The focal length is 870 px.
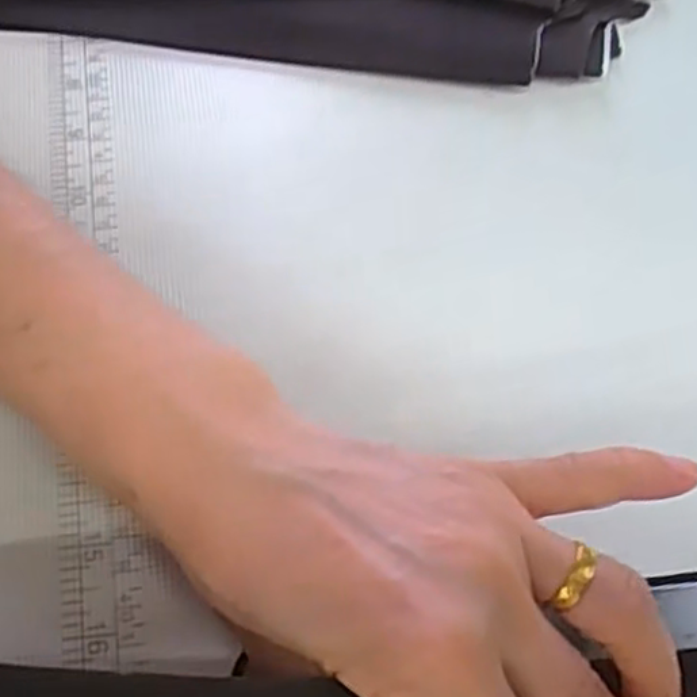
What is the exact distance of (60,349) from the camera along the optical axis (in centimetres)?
21.1

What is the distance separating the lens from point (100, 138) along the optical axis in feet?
1.013

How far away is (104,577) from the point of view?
22.7 centimetres

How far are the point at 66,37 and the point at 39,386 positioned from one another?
17.4 cm

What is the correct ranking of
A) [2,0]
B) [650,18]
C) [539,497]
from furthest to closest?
[650,18] → [2,0] → [539,497]

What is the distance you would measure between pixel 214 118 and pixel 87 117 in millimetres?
47

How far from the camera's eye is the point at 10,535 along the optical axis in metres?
0.229

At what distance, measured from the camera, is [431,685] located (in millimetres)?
177

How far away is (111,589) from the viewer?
8.89 inches

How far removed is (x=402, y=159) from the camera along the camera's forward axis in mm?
337

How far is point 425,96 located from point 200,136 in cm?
8.5

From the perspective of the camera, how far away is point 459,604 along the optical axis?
0.180m

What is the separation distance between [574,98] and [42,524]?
247 mm

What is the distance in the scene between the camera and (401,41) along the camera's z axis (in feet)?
1.127

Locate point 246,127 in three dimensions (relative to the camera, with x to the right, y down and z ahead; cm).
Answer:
(-3.9, -8.1, 32.5)

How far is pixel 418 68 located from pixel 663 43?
10.0 cm

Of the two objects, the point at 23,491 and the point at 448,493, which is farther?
the point at 23,491

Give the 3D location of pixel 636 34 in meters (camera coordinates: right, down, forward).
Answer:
(0.108, -0.120, 0.369)

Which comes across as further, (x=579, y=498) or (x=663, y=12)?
(x=663, y=12)

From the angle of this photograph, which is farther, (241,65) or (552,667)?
(241,65)

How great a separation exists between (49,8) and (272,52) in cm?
8.7

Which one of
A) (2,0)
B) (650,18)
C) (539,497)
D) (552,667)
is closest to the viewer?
(552,667)

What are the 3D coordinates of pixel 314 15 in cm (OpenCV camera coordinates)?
(-1.5, -12.6, 34.4)
